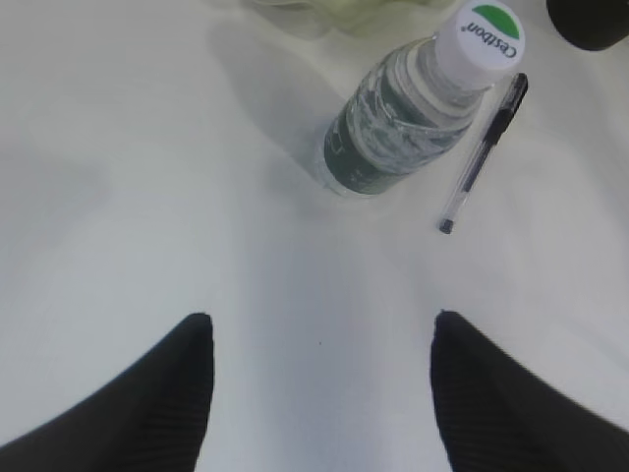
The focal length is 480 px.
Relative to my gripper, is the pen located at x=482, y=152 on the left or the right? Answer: right
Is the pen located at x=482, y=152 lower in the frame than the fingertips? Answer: No
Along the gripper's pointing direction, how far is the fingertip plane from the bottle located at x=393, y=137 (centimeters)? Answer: 14.4
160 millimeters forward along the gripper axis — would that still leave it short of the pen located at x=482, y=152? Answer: Yes
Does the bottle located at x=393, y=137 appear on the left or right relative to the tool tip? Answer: right
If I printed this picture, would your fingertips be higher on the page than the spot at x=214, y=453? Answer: Yes
